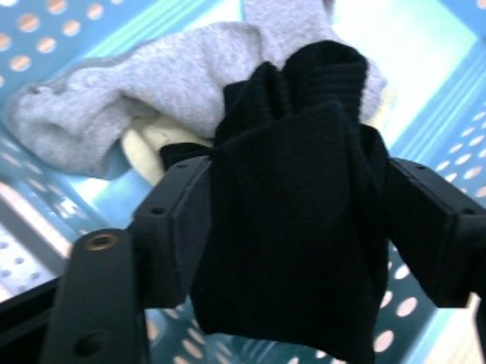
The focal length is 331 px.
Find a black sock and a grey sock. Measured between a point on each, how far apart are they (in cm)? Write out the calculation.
Black sock: pixel (297, 220), depth ~ 10.9 cm
Grey sock: pixel (122, 99), depth ~ 15.9 cm
Gap across the image ~ 9.7 cm
Depth gap = 15.9 - 10.9 = 5.0 cm
Straight-line distance = sqrt(gap across the image**2 + depth gap**2) = sqrt(9.7**2 + 5.0**2) = 10.9 cm
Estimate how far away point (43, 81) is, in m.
0.17
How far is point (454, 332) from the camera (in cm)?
19.4
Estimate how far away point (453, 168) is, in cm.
17.6
